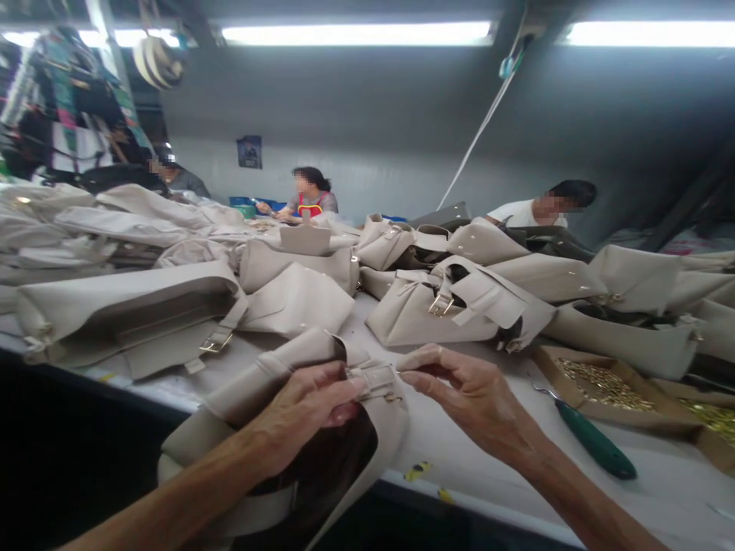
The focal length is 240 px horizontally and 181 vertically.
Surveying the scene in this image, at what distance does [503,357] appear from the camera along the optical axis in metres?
0.48

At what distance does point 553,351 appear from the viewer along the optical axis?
1.649 ft

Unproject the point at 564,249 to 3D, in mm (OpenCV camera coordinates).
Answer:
(500, -87, 627)

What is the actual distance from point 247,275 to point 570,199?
1.68 metres

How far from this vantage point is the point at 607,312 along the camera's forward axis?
53.9cm

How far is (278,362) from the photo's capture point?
0.23 metres

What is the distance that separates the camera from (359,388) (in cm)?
21.5

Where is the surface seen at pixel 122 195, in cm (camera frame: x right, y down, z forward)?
(-67.2, -29.1, 65.4)

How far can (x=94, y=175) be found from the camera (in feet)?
3.03

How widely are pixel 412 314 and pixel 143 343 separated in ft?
1.45

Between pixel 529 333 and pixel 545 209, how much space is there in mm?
1431

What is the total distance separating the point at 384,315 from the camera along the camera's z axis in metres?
0.49

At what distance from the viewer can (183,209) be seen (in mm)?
785

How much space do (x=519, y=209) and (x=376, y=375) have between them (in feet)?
5.84

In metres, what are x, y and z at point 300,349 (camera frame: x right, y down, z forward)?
(-0.068, 0.100, 0.245)

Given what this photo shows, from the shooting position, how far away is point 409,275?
519mm

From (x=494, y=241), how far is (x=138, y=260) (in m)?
0.87
